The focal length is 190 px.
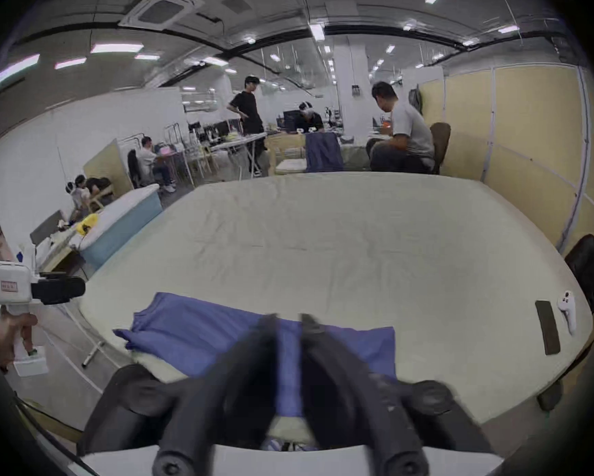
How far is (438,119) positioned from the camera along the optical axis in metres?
1.753

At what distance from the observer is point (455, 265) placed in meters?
0.398

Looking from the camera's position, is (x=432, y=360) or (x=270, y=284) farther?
(x=270, y=284)

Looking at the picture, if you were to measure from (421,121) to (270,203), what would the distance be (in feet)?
4.256

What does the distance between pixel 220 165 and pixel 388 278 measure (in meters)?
4.991

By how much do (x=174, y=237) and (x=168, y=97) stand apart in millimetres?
6736

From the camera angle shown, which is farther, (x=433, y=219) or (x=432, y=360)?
(x=433, y=219)

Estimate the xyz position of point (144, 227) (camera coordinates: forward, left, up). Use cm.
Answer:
(85.7, 84.3, 5.5)

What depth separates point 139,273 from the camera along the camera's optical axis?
544 millimetres

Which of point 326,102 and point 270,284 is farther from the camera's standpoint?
point 326,102

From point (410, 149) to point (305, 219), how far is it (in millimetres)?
1095

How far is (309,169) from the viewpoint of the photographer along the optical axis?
1288 mm

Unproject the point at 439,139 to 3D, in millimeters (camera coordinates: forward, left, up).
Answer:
(1124, -1126, 760)

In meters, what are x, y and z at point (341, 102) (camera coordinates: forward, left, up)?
(5.213, -1.468, 4.417)

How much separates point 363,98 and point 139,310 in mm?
7001

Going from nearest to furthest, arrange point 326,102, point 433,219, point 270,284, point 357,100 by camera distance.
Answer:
1. point 270,284
2. point 433,219
3. point 357,100
4. point 326,102

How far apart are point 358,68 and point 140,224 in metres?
6.917

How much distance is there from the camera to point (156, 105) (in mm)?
3839

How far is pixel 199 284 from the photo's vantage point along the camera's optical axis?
0.481 meters

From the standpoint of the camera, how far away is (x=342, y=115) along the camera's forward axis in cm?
547.5

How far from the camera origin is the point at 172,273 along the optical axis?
1.743 ft

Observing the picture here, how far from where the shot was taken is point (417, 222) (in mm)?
580

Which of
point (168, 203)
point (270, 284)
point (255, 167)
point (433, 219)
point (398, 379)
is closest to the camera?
point (398, 379)
